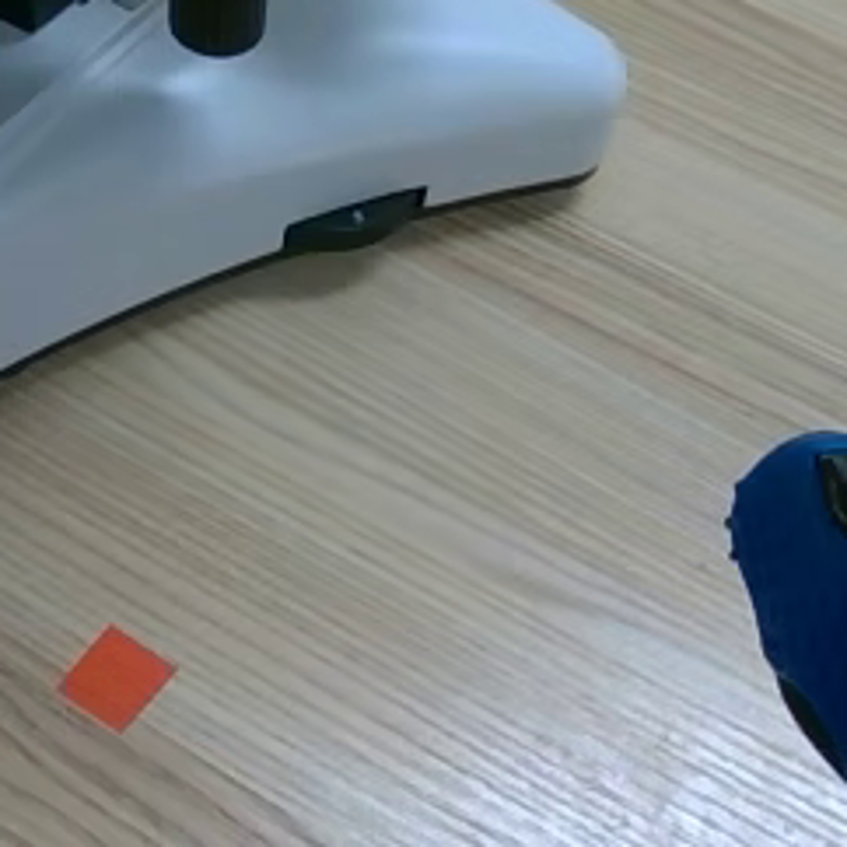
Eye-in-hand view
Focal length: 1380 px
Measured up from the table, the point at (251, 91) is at 58 mm.
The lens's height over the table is 287 mm.
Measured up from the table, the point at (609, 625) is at 0 mm.
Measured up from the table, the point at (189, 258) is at 26 mm.
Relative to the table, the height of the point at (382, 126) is 46 mm.
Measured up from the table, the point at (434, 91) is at 49 mm.
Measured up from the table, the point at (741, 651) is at 0 mm.
